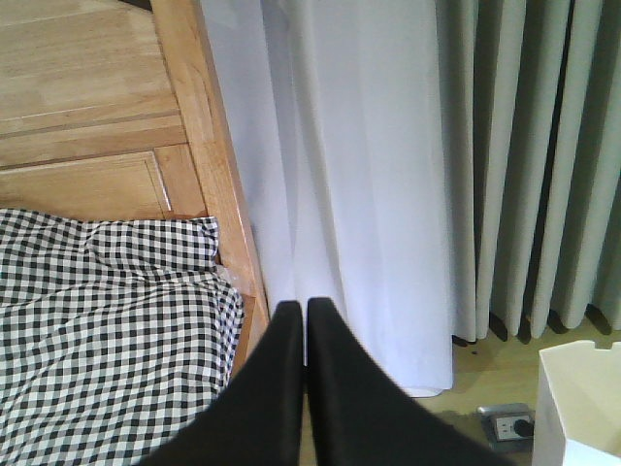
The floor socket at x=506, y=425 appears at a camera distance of 1099 millimetres.
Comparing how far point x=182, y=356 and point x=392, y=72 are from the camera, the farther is point x=392, y=72.
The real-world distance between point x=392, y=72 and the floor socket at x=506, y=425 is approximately 824 millimetres.
